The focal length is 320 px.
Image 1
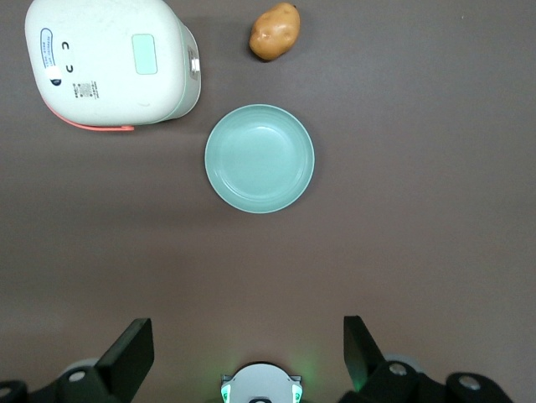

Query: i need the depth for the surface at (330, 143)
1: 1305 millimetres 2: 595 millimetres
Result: 2
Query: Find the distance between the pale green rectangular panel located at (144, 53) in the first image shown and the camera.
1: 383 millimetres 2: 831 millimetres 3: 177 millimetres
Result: 1
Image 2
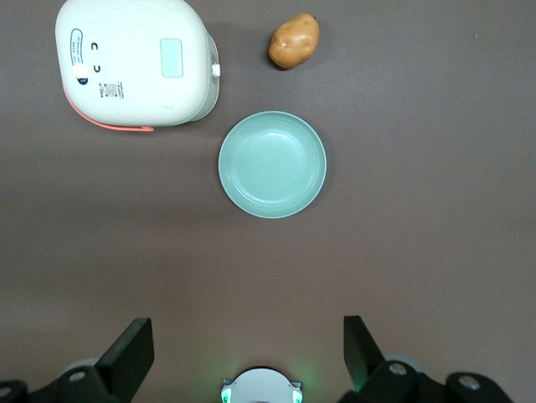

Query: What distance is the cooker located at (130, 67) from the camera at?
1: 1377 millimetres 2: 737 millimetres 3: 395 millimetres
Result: 3
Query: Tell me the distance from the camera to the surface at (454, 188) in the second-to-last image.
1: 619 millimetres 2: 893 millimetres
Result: 1
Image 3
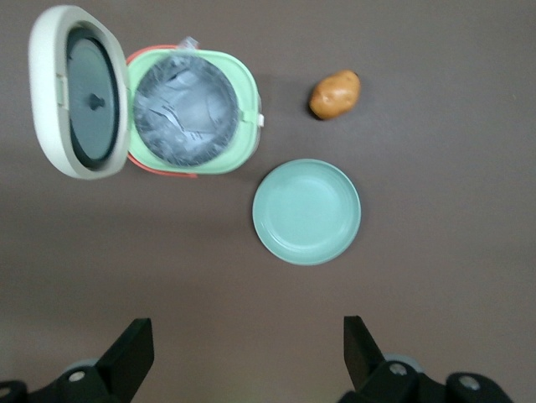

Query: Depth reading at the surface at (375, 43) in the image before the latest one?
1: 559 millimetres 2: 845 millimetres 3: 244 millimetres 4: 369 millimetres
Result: 1
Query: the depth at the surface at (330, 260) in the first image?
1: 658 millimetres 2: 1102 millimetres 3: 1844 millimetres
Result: 1
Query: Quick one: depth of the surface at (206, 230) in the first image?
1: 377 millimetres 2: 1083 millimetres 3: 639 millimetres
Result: 3
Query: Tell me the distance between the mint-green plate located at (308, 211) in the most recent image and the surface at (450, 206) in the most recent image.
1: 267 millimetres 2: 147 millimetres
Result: 1
